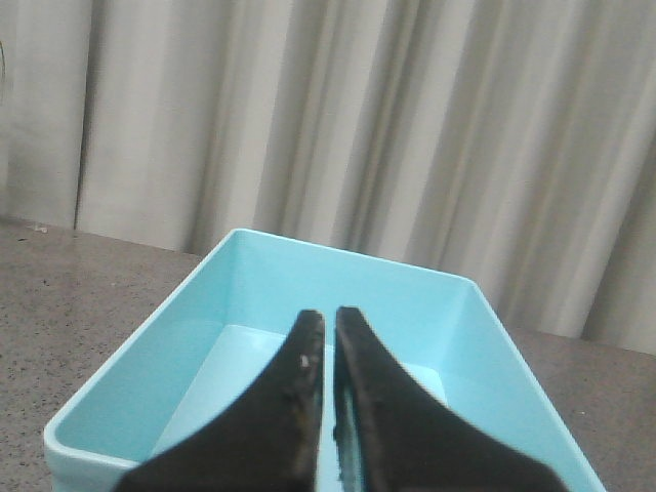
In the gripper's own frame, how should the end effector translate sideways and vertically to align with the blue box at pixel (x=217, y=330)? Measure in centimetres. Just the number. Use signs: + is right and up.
[-10.0, -18.8]
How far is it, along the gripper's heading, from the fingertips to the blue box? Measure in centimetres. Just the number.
31.7
